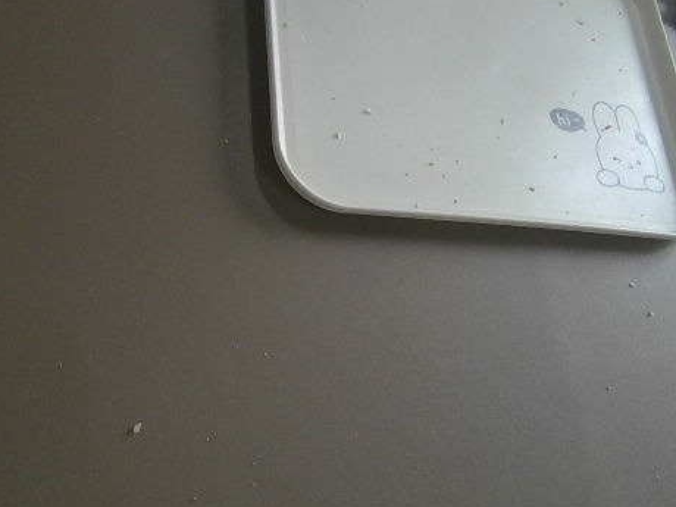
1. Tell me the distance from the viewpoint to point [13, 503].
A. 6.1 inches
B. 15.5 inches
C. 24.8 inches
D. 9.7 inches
D
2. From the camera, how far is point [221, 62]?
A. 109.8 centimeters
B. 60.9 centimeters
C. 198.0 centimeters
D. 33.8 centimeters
D
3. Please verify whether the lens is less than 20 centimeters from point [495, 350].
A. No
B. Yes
A
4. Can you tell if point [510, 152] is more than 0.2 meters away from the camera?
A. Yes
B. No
A
